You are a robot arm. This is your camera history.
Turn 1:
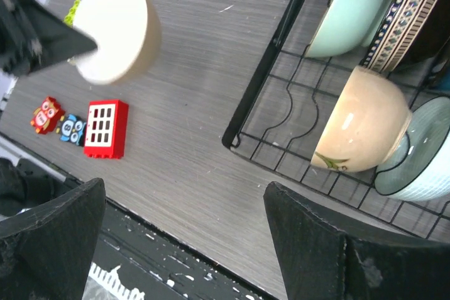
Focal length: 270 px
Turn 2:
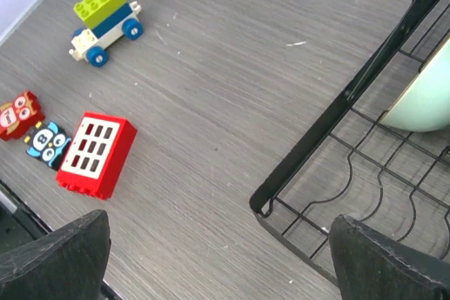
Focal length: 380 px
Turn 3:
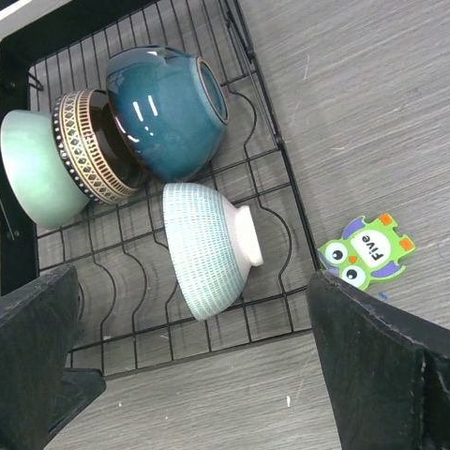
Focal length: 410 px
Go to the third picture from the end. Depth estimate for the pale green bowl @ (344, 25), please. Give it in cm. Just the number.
28.2
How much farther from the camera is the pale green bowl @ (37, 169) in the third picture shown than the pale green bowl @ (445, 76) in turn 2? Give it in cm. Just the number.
5.0
